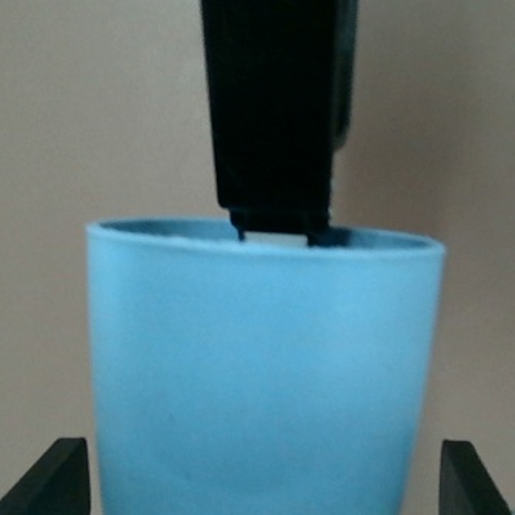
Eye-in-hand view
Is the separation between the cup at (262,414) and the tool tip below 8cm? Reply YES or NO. YES
